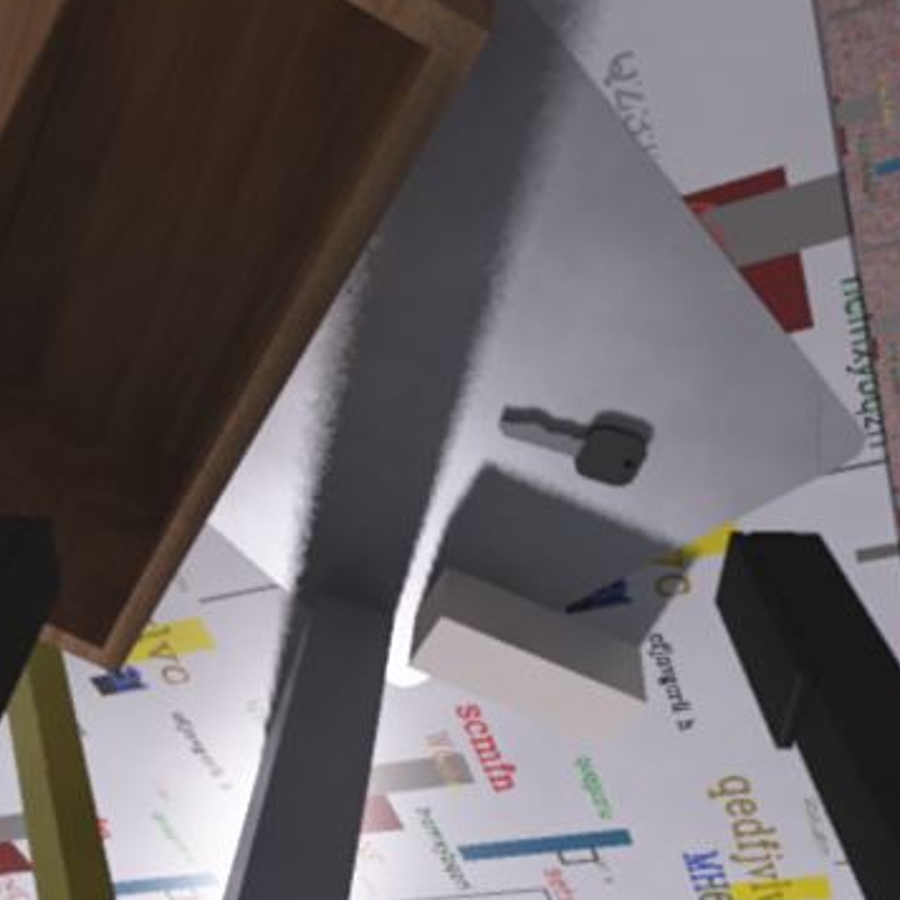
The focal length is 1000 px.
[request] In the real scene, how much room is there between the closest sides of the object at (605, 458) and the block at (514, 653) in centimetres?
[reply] 6 cm
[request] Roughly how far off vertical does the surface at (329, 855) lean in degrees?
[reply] 0 degrees
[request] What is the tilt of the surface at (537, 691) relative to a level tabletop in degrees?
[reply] 0 degrees
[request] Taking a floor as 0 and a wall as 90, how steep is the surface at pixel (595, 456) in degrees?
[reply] 1 degree
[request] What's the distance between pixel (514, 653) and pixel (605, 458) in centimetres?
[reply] 8 cm
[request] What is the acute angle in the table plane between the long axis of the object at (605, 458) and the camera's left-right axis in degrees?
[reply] 18 degrees
